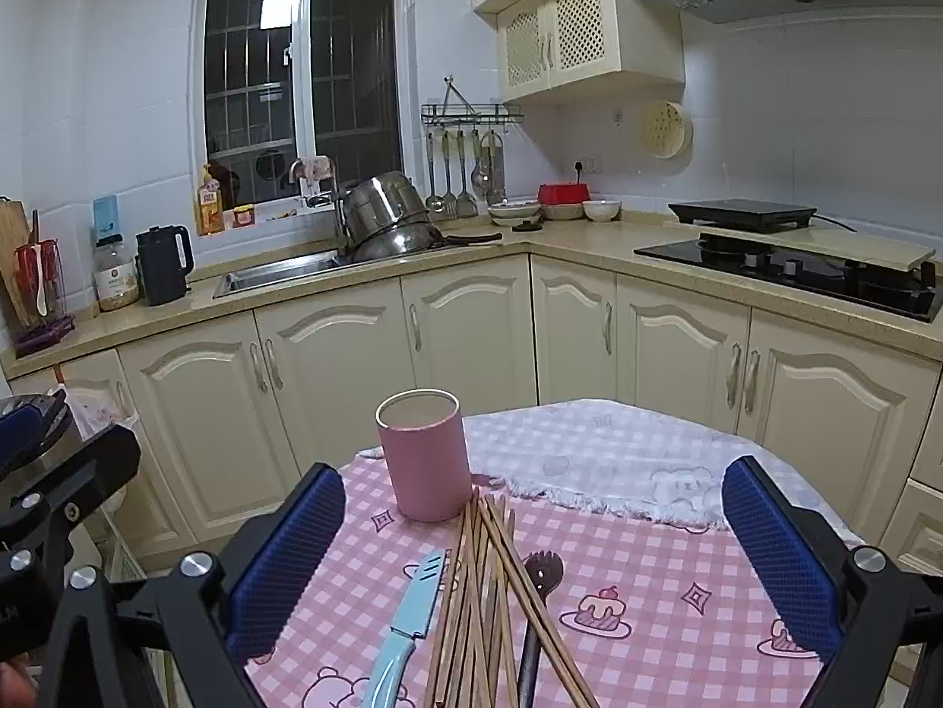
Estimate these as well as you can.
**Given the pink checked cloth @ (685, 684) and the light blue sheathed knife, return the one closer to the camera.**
pink checked cloth

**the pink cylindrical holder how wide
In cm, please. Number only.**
7.6

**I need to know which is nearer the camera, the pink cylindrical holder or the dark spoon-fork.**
dark spoon-fork

